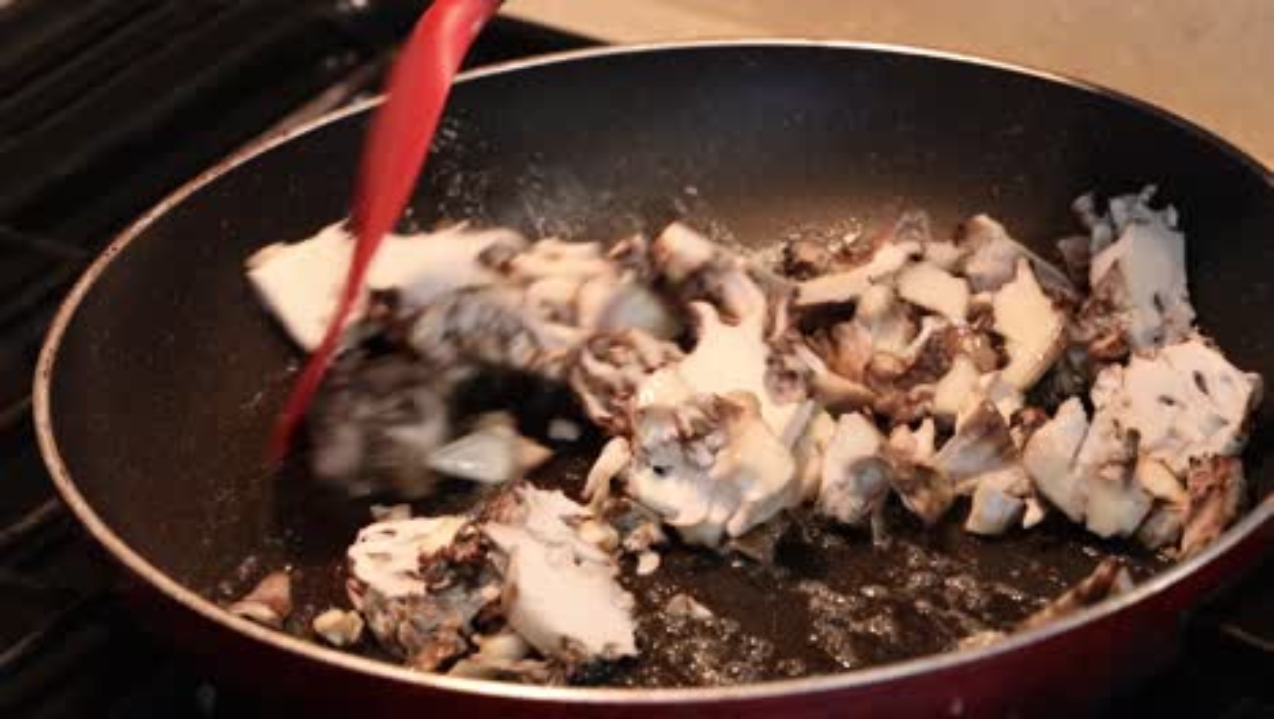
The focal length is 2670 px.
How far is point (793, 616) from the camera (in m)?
0.57
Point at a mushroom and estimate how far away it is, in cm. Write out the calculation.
Position in the image: (390, 268)
Opposite edges: (257, 290), (524, 246)
Size in the image = √((524 - 257)² + (290 - 246)²) = 271 px
Physical size ≈ 6.5 cm
Distance = focal length × physical size / size in the image = 2670 × 6.5 / 271 = 64.0 cm
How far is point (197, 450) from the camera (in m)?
0.62
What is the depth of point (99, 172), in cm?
70.4
